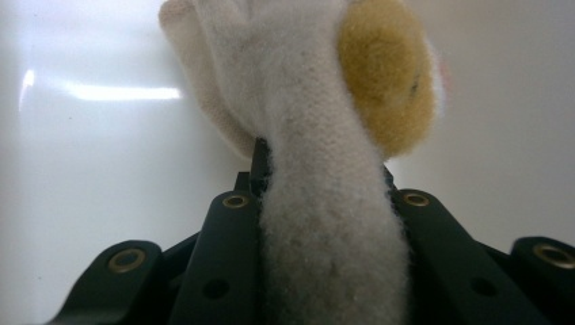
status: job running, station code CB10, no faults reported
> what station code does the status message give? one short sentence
the station code is CB10.
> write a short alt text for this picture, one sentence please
a black robot gripper holds a fuzzy cream and golden-brown plush item over a pale surface.
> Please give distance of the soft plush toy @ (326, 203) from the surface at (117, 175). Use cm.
10.8 centimetres
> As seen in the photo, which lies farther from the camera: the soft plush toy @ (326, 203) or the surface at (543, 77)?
the surface at (543, 77)
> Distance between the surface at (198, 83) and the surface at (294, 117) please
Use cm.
5.6 centimetres
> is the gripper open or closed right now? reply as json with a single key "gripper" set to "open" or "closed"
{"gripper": "closed"}
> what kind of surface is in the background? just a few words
a plain, shiny whitish surface
